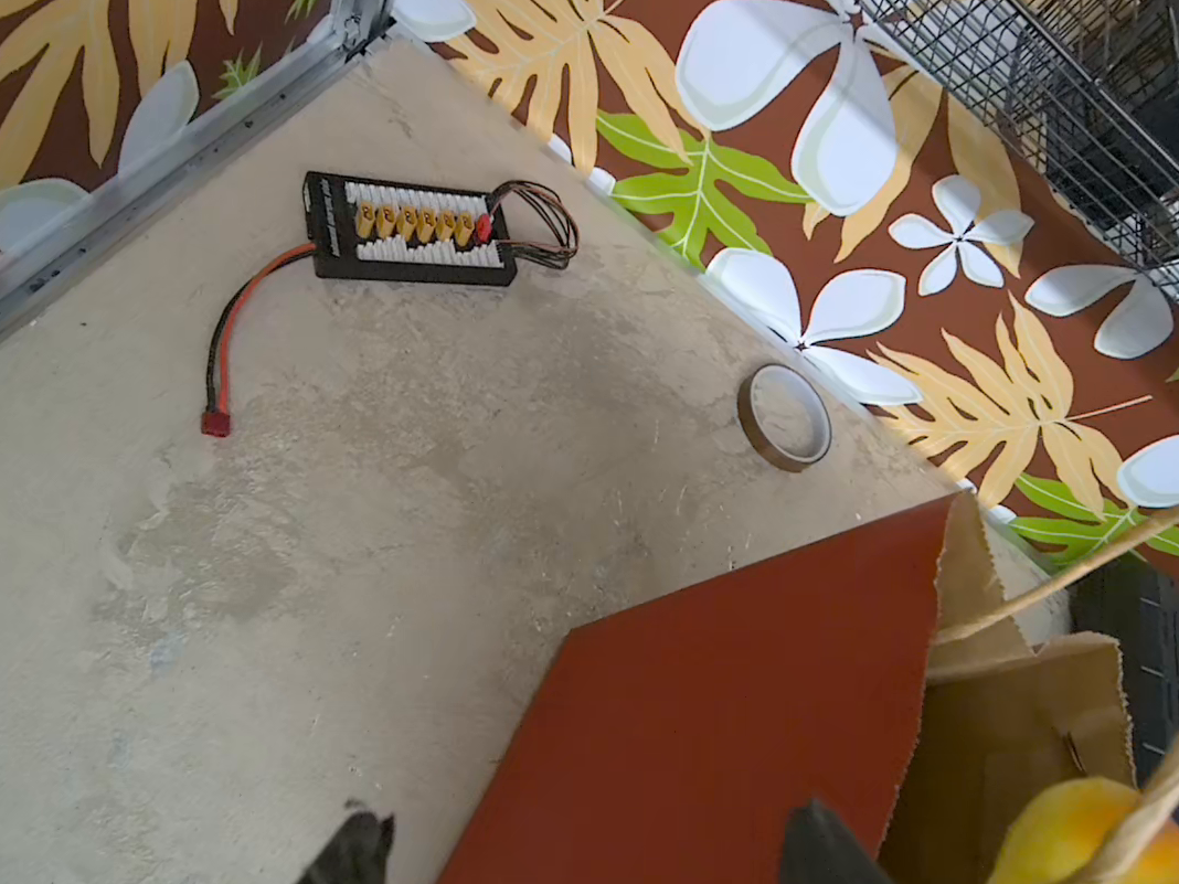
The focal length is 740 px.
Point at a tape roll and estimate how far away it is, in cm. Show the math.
Location: (774, 377)
Edge pixels: (756, 370), (812, 464)
Span in the image = √((812 - 756)² + (464 - 370)²) = 109 px
True span ≈ 8.8 cm
Distance = focal length · true span / span in the image = 740 · 8.8 / 109 = 59.7 cm
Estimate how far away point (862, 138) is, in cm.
55.6
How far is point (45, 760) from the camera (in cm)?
32.0
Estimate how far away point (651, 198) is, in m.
0.662
